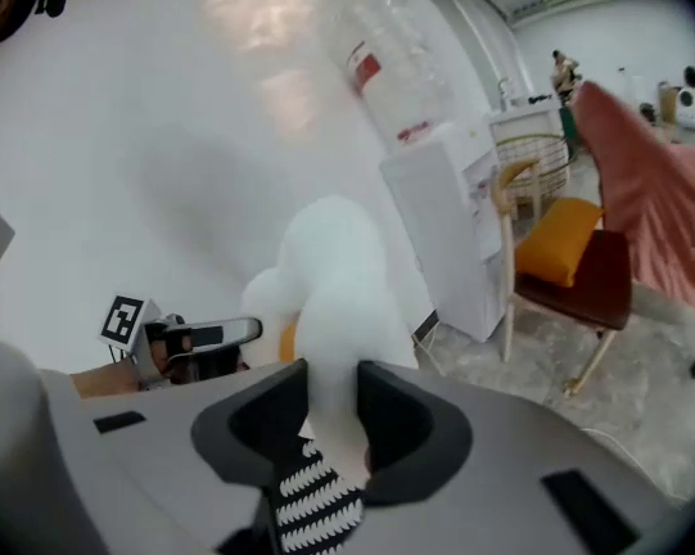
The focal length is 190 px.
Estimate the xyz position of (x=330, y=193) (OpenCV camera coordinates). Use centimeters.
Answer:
(-4.9, -25.5, 55.3)

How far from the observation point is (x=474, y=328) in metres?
0.751

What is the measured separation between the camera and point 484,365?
672 mm

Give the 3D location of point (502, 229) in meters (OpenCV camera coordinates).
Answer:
(0.364, -0.106, 0.379)

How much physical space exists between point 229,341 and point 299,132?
56.2 cm

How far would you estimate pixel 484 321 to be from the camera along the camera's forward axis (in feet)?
2.246

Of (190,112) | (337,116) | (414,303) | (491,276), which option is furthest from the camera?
(414,303)

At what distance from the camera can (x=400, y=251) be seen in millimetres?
732

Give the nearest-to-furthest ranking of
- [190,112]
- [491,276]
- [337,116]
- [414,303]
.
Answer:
1. [190,112]
2. [337,116]
3. [491,276]
4. [414,303]

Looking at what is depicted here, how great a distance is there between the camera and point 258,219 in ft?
1.558

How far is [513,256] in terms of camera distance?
0.405 meters

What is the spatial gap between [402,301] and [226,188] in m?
0.738

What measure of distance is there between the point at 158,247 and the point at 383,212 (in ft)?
2.274

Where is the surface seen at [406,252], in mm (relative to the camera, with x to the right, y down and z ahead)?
(234, -97, 748)

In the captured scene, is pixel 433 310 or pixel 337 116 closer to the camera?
pixel 337 116

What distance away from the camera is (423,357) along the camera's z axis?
0.834 meters

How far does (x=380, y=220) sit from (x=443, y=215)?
214mm

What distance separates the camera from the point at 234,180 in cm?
41.9

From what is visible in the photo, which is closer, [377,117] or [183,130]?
[183,130]

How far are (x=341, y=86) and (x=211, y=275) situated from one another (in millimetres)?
715

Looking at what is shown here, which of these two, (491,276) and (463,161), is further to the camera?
(491,276)

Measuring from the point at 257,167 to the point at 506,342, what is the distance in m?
0.973

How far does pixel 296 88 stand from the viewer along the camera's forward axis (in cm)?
41.4
